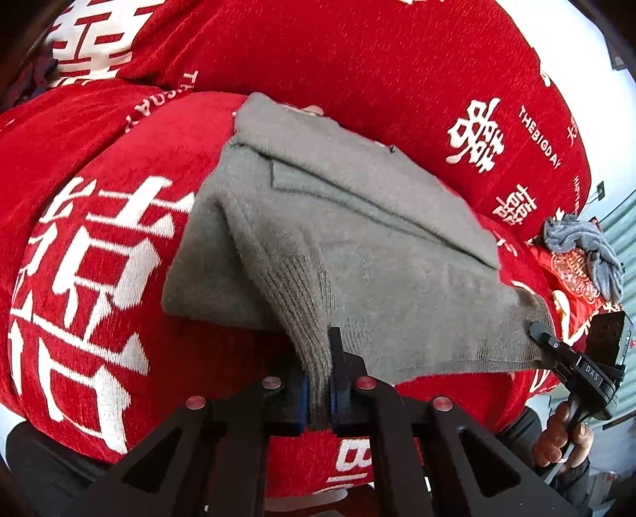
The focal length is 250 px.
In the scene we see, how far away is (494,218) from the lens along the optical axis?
62.3cm

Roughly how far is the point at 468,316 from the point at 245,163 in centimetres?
25.5

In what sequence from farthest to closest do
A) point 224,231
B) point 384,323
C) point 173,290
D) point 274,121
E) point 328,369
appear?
point 274,121 → point 384,323 → point 224,231 → point 173,290 → point 328,369

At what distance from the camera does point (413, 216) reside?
242 mm

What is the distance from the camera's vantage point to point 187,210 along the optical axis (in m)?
0.158

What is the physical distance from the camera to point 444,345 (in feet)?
0.611

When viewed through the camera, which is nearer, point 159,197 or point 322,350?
point 322,350

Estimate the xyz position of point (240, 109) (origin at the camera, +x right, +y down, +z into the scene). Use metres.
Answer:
(-0.102, -0.207, 0.251)

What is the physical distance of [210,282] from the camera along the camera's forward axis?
0.411 ft

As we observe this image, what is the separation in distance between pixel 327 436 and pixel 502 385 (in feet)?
0.886

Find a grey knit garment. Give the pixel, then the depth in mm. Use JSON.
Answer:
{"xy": [358, 223], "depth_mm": 219}

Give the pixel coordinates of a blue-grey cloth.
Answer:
(584, 247)

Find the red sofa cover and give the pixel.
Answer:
(99, 199)

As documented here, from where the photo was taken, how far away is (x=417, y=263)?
22.1cm

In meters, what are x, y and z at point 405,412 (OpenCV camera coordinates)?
(0.027, 0.044, 0.064)

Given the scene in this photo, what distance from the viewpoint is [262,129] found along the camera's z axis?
21.9cm

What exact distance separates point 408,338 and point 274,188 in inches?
6.39

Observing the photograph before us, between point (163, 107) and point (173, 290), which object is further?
point (163, 107)

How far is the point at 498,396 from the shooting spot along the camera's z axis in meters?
0.231

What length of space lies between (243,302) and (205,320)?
26mm
